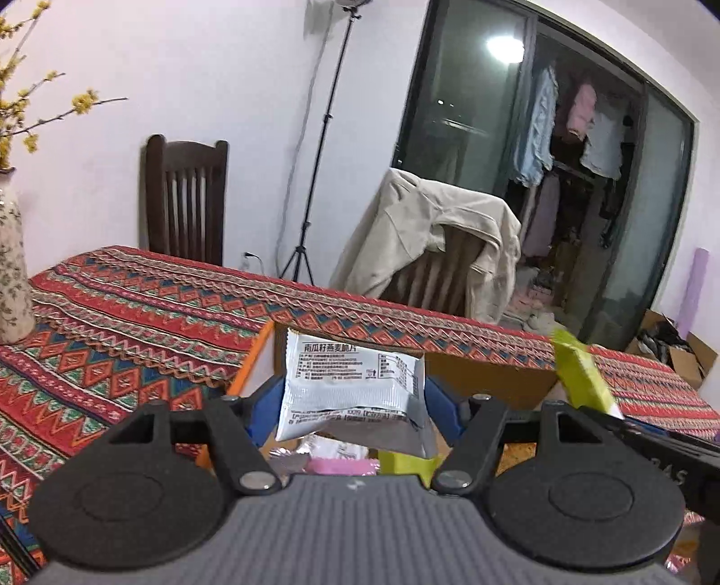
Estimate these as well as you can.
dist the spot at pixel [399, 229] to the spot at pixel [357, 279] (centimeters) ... 20.9
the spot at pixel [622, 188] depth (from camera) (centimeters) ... 226.0
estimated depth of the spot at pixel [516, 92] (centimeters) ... 155.9
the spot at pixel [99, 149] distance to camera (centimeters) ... 44.1
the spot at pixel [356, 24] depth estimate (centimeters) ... 131.7
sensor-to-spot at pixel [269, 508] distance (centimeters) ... 5.0
